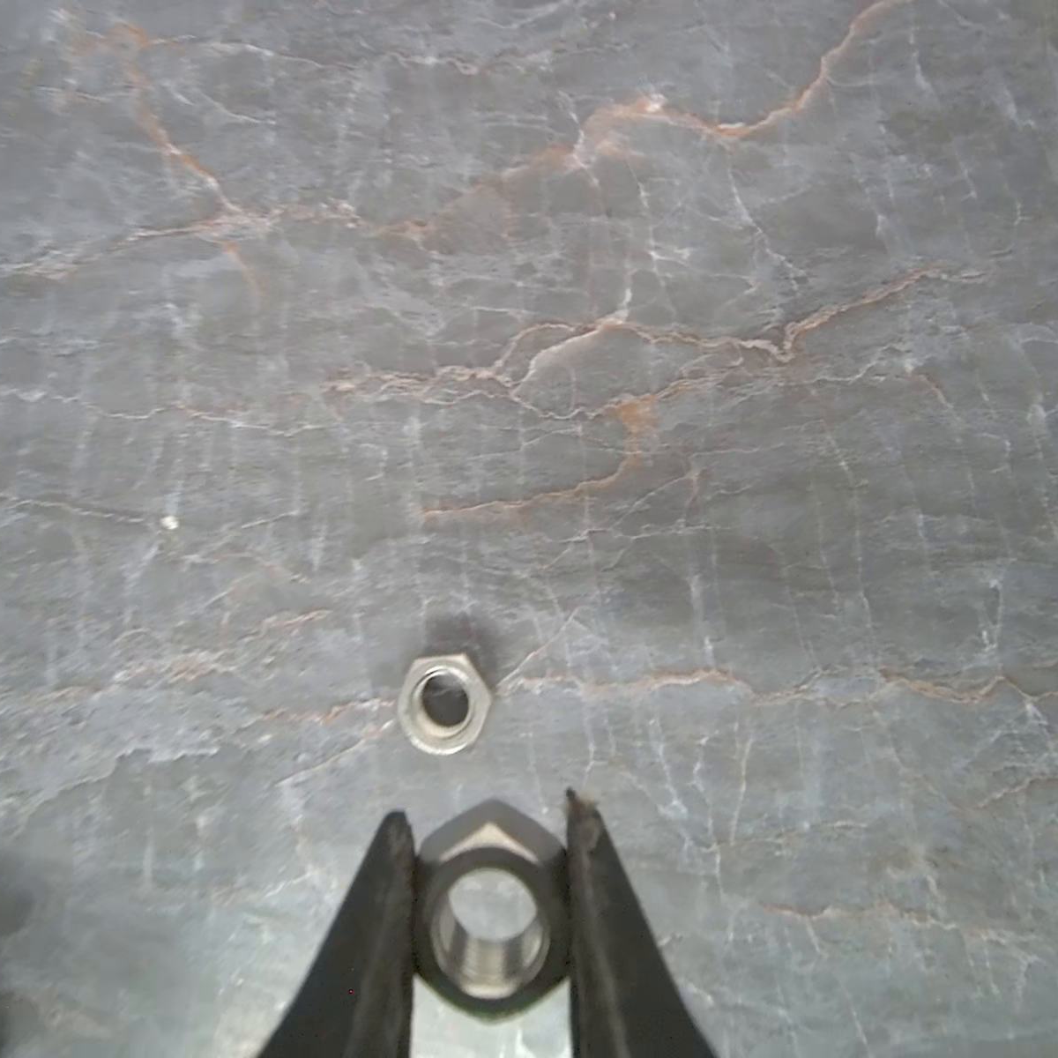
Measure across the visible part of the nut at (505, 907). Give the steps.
Real size ≈ 1.9 cm
Edge pixels: (417, 909), (567, 906)
Size in the image = √((567 - 417)² + (909 - 906)²) = 150 px
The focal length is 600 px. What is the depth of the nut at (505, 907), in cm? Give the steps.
Depth = focal length · real size / size in the image = 600 · 1.9 / 150 = 7.6 cm
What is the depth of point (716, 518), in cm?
16.9
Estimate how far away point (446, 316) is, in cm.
18.3
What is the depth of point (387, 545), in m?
0.175
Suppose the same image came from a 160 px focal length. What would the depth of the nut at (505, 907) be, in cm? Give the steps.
Depth = focal length · real size / size in the image = 160 · 1.9 / 150 = 2.0 cm
